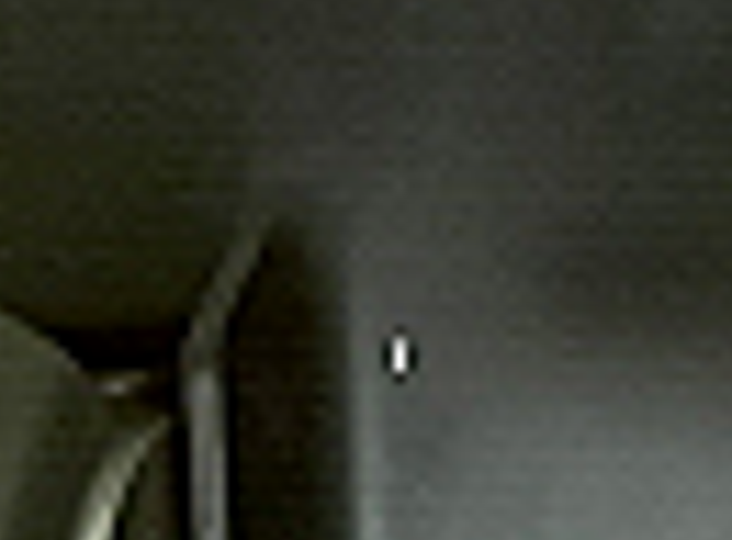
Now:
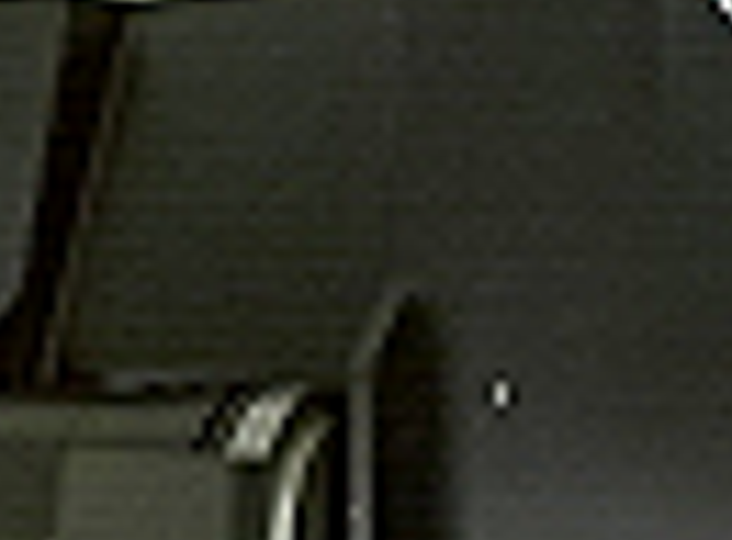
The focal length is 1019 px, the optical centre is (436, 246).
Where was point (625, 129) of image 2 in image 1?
out of view
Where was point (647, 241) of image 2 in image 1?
[588, 136]
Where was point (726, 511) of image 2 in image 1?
[700, 498]
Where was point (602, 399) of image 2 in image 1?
[534, 355]
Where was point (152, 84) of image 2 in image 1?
out of view
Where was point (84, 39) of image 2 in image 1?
out of view
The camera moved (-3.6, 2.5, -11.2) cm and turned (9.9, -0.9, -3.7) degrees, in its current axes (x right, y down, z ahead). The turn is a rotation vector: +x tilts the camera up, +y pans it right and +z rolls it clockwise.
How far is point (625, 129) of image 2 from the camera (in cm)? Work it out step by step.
Same point in image 1: out of view, so can't triangulate
Depth ≈ 43.7 cm
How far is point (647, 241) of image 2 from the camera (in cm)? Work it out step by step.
Same point in image 1: (588, 136)
Lens distortion: small
Without the rotation = (588, 136) rotated by (-9.9, 0.9, 3.7) degrees = (605, 323)
Disparity in y = 323 − 241 = 82 px
Pixels from centre = 323 − 246 = 77 px
Depth = (focal length × move down − pixels from centre × move ahead) ÷ disparity = (1019 × 2.5 − 77 × (-11.2)) ÷ 82 = (2547.5 − (-862.4)) ÷ 82 = 3409.9 ÷ 82 = 41.6 cm
